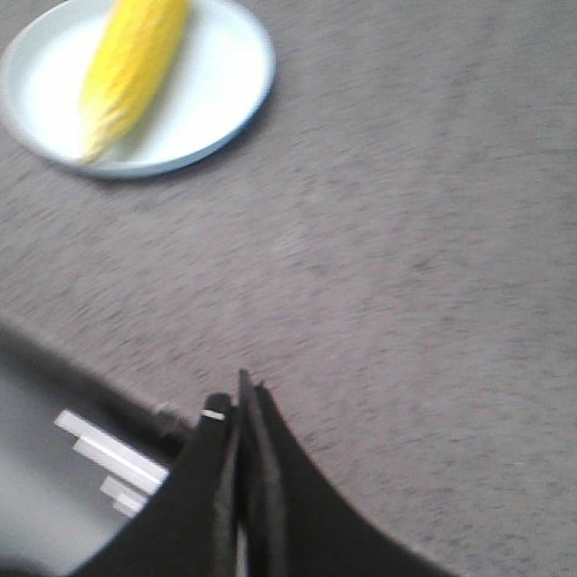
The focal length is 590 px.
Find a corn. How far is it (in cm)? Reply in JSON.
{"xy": [142, 35], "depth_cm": 38.5}
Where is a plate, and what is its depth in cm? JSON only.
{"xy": [219, 77], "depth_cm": 43.1}
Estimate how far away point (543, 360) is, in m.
0.315
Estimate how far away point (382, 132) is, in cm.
40.6
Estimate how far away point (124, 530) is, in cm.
7.0
